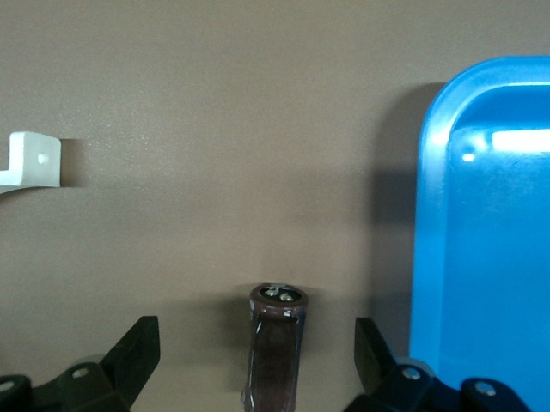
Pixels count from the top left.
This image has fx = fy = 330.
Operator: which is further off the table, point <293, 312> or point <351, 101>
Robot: point <293, 312>
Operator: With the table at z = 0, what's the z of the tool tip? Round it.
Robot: 2 centimeters
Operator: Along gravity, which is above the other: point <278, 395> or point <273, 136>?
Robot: point <278, 395>
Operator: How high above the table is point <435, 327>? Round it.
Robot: 3 centimeters
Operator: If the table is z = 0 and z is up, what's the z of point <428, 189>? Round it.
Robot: 3 centimeters
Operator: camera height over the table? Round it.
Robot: 18 centimeters
